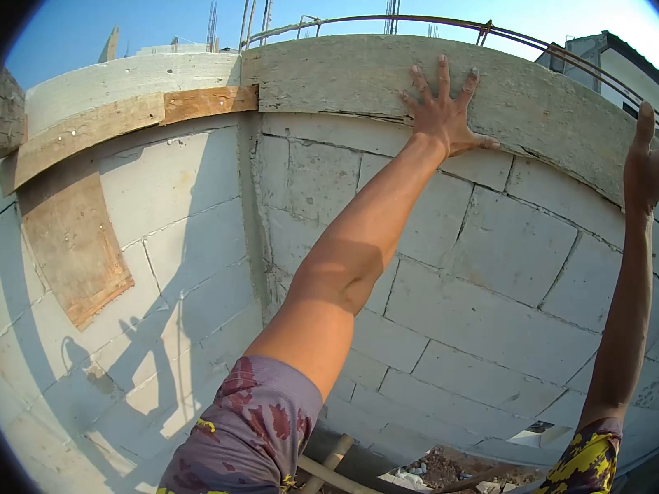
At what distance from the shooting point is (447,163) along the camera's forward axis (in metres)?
0.42

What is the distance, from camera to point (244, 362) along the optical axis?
0.18 metres

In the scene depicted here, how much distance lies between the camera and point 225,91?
454 mm

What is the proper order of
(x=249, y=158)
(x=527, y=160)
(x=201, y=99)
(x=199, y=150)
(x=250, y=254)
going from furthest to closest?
1. (x=250, y=254)
2. (x=249, y=158)
3. (x=199, y=150)
4. (x=201, y=99)
5. (x=527, y=160)

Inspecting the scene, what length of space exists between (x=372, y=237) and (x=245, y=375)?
0.17m

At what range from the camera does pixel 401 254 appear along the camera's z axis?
0.56m

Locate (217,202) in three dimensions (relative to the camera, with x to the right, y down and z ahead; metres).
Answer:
(-0.302, -0.119, 0.631)

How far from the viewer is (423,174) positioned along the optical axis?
10.85 inches

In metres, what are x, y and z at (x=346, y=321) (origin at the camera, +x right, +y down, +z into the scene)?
(0.014, 0.064, 0.210)

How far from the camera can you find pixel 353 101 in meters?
0.42

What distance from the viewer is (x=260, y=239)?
78.9 centimetres

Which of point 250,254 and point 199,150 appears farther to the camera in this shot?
point 250,254

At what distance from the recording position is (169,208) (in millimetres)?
510

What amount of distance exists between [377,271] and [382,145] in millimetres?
319

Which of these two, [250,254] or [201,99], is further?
[250,254]

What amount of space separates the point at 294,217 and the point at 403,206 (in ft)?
1.51

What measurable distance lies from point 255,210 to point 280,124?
27.6cm

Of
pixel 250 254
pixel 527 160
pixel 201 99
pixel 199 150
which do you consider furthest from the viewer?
pixel 250 254

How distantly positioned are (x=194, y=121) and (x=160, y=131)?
0.09 m

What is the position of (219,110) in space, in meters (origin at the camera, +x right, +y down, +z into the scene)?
(-0.247, -0.300, 0.462)

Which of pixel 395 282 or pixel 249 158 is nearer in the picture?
pixel 395 282

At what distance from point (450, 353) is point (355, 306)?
513 mm

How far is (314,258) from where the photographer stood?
229 mm
